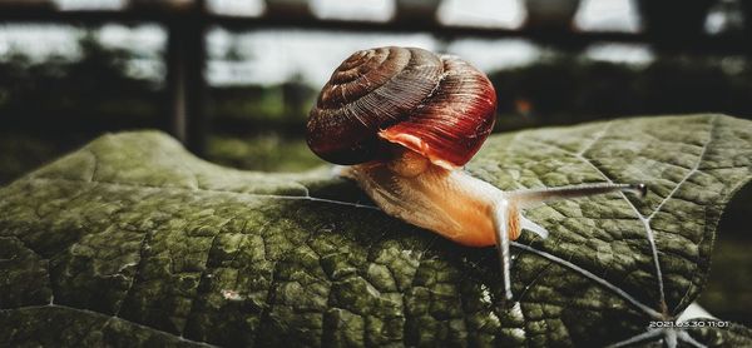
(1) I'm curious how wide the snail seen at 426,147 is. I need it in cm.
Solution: Maybe 1.5 cm.
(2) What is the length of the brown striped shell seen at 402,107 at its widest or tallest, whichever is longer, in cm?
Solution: That's around 1.7 cm.
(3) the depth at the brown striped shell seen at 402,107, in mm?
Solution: 50 mm or so.
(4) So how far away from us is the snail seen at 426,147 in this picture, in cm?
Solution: 4.9 cm from the camera.
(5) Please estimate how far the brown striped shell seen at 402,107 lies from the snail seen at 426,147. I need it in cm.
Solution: I get 0.4 cm.
